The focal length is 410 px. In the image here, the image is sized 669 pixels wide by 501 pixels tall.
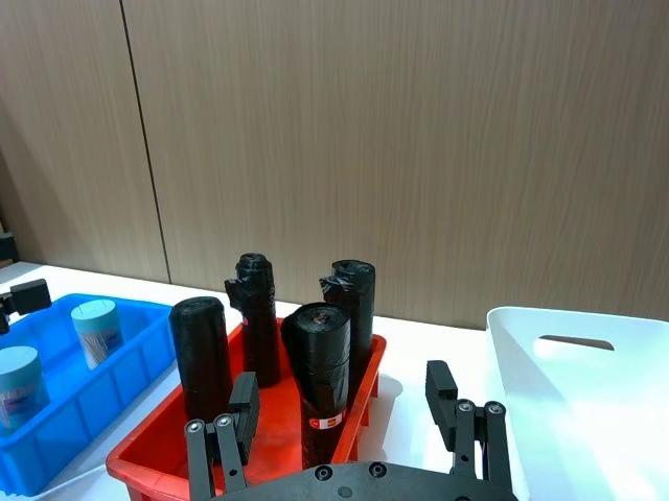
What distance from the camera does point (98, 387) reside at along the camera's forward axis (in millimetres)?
419

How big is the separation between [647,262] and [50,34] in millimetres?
927

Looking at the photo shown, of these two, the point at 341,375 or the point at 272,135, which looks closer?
the point at 341,375

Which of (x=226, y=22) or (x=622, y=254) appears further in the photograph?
(x=226, y=22)

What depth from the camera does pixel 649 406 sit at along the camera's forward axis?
1.356 feet

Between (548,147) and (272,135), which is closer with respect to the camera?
(548,147)

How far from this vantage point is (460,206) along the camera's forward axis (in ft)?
1.805

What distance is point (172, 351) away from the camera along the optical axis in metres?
0.543

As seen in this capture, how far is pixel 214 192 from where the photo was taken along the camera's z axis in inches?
26.29

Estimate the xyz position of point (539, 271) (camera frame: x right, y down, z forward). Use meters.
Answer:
(0.276, 0.028, 0.547)

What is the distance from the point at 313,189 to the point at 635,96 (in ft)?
1.325

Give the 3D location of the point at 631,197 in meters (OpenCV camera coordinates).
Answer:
(0.353, -0.063, 0.481)

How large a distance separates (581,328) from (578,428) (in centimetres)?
10.4

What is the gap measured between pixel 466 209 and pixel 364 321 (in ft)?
0.772

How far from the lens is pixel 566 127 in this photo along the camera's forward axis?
18.84 inches

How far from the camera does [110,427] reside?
436mm

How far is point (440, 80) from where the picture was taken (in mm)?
505

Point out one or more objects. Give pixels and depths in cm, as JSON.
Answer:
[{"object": "white box", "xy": [585, 325], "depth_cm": 41.7}]
